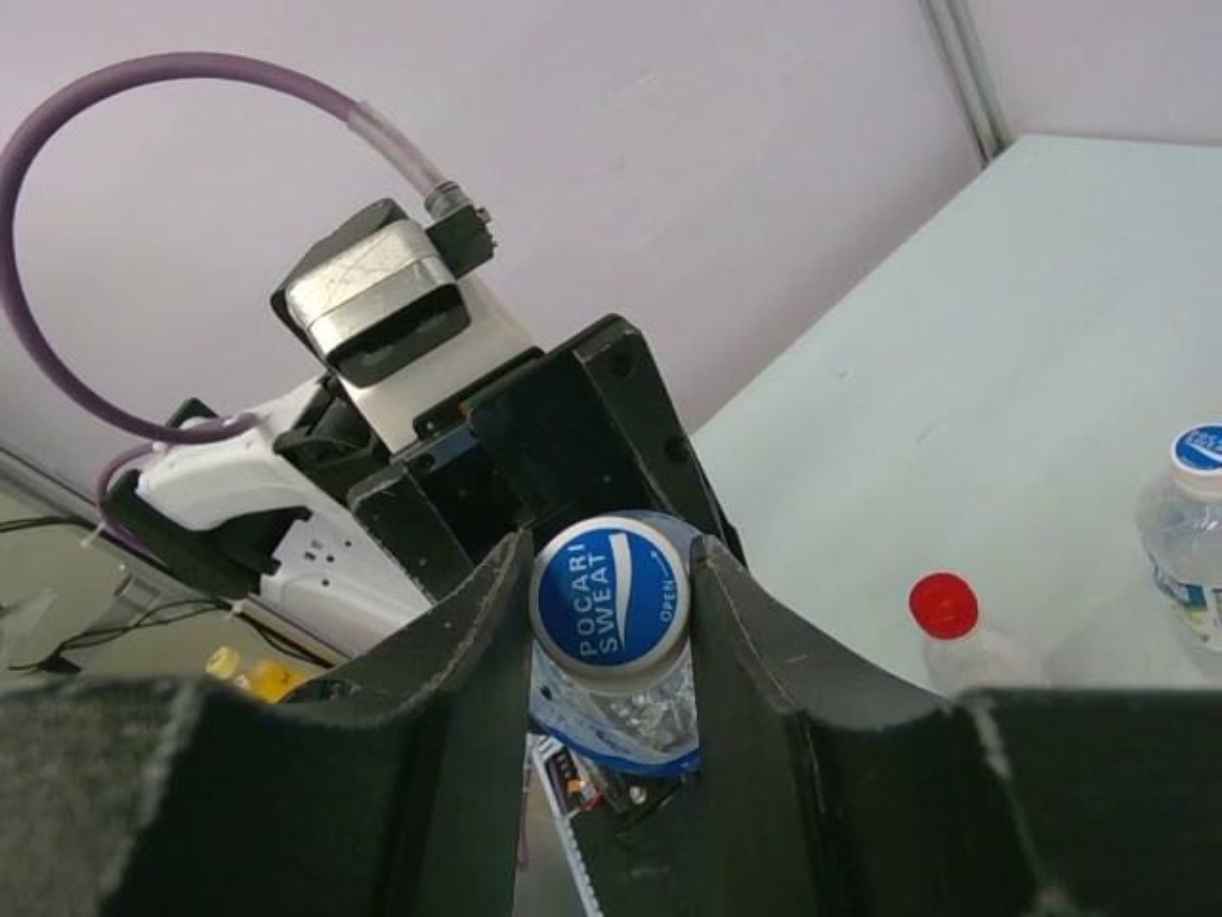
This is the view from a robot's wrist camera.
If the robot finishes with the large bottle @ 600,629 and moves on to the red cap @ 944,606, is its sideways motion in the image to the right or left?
right
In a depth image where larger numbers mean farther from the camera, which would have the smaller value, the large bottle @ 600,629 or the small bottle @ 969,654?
the large bottle
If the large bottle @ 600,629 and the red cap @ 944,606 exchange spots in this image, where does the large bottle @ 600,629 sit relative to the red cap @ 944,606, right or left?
right
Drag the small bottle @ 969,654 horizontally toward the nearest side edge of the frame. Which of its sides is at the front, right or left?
right
